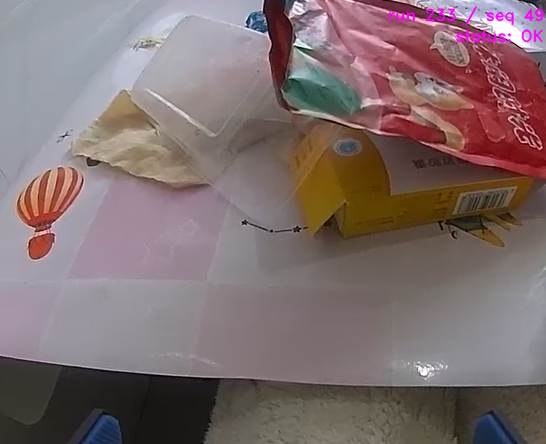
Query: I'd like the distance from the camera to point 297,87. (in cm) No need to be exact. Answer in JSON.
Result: {"estimate_cm": 18}
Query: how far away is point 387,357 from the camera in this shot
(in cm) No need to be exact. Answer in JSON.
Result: {"estimate_cm": 18}
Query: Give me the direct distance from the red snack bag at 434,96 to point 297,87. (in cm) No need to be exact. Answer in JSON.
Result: {"estimate_cm": 9}
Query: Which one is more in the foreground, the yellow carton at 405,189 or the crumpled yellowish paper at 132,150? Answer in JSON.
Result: {"estimate": "yellow carton"}
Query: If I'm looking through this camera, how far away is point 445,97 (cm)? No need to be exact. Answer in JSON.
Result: {"estimate_cm": 22}
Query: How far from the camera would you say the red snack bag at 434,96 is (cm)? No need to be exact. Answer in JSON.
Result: {"estimate_cm": 22}
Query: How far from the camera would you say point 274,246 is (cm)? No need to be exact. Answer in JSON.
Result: {"estimate_cm": 24}
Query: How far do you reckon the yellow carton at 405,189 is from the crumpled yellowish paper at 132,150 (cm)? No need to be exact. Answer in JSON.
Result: {"estimate_cm": 20}
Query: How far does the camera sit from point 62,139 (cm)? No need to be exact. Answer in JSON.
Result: {"estimate_cm": 36}
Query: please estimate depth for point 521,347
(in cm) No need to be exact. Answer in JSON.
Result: {"estimate_cm": 18}
